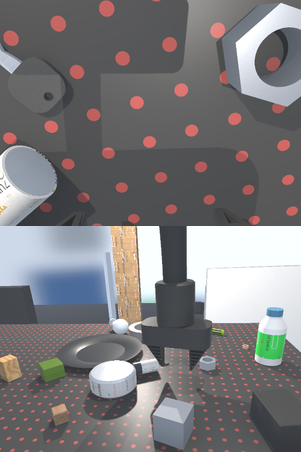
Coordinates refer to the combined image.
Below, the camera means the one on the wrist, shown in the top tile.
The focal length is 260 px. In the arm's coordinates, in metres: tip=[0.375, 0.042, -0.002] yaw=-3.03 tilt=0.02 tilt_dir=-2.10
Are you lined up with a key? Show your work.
Key: pixel (30, 78)
Where the gripper would land: (148, 183)
Offset right in the image ≈ -0.047 m
Offset up in the image ≈ 0.054 m
Image right, in the arm's axes = (cos(yaw), sin(yaw)) = (cos(-3.03), sin(-3.03)) = (-0.994, -0.111)
Image up, in the arm's axes = (-sin(yaw), cos(yaw)) = (0.111, -0.994)
Move = offset right × image right + offset up × image up = -0.047 × (-0.994, -0.111) + 0.054 × (0.111, -0.994) = (0.053, -0.048) m
Target = tip + move = (0.375, 0.042) + (0.053, -0.048) = (0.428, -0.006) m
Length of the move = √(0.053² + (-0.048)²) = 0.072 m
Lined up (within 0.02 m)? 0.072 ≥ 0.02, so no
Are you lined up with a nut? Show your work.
Nut: pixel (248, 42)
Where the gripper would land: (148, 183)
Offset right in the image ≈ 0.035 m
Offset up in the image ≈ 0.068 m
Image right, in the arm's axes = (cos(yaw), sin(yaw)) = (cos(-3.03), sin(-3.03)) = (-0.994, -0.111)
Image up, in the arm's axes = (-sin(yaw), cos(yaw)) = (0.111, -0.994)
Move = offset right × image right + offset up × image up = 0.035 × (-0.994, -0.111) + 0.068 × (0.111, -0.994) = (-0.027, -0.071) m
Target = tip + move = (0.375, 0.042) + (-0.027, -0.071) = (0.348, -0.029) m
Length of the move = √((-0.027)² + (-0.071)²) = 0.076 m
Lined up (within 0.02 m)? 0.076 ≥ 0.02, so no
